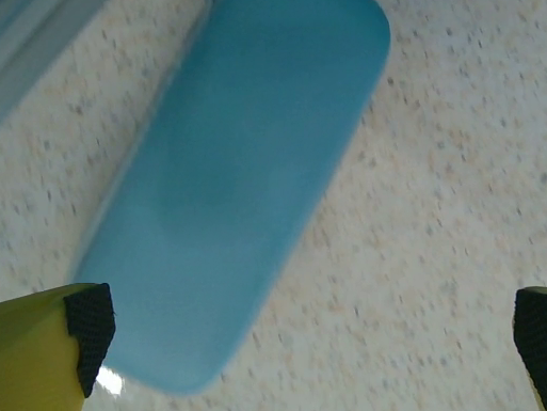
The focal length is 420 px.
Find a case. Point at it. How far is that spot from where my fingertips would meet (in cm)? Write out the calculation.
Where the fingertips would meet: pixel (309, 306), depth ≈ 9.3 cm
Case: pixel (246, 155), depth ≈ 15.0 cm
Forward = object depth - fingertip depth = 15.0 - 9.3 = 5.7 cm
Right of the fingertips ≈ -2.2 cm
Down from the fingertips ≈ -3.4 cm
Total distance = √(forward² + right² + down²) = √(5.7² + (-2.2)² + (-3.4)²) = 7.0 cm
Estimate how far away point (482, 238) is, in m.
0.214
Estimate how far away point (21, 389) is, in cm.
6.7
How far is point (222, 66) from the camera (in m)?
0.147
